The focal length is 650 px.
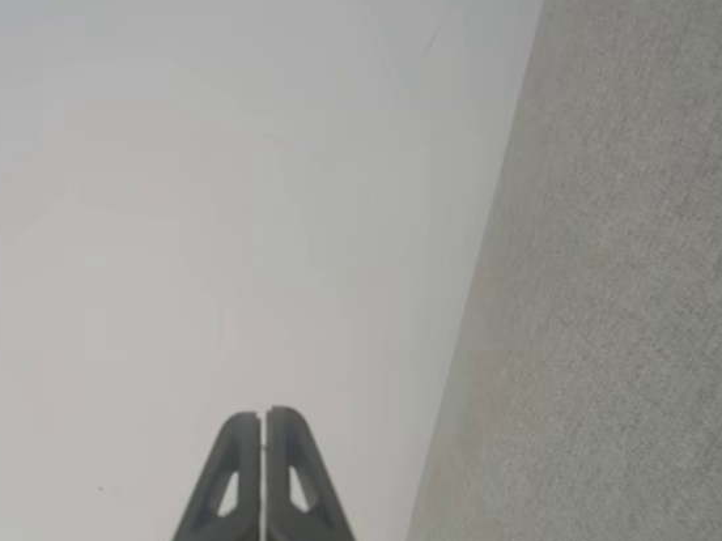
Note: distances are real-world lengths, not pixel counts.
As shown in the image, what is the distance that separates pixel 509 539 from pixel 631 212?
0.178 metres

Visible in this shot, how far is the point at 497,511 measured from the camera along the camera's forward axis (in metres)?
0.356

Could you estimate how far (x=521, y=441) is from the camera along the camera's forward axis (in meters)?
0.330

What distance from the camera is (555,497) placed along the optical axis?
290mm

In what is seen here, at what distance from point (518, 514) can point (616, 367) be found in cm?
11.3

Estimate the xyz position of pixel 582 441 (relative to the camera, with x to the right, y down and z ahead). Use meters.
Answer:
(0.088, 0.069, 0.273)

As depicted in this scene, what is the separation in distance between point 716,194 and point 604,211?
0.062 m

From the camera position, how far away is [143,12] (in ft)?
1.502

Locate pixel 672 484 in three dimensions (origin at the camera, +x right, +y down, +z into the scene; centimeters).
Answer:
(9.8, 6.9, 21.8)

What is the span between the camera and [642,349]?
238 mm

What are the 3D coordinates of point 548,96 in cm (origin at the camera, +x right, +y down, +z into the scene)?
(9.2, -8.6, 34.6)

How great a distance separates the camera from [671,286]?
0.740ft

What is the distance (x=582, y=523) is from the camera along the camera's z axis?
10.47 inches

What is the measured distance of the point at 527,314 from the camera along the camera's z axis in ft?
1.111

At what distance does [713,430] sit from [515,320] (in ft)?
0.503

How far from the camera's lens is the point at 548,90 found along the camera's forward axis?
34.8 cm
